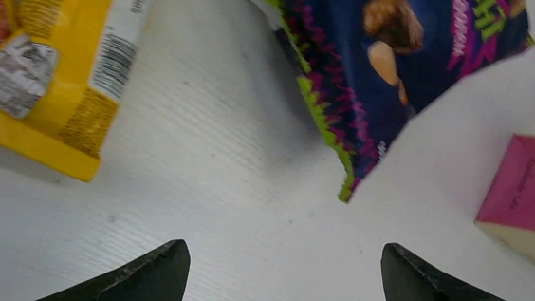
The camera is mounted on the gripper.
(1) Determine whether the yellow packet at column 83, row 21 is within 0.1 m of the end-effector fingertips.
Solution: No.
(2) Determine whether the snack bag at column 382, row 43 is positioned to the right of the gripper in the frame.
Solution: Yes.
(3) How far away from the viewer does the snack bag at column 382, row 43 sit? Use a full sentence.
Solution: From the lens, the snack bag at column 382, row 43 is about 0.209 m away.
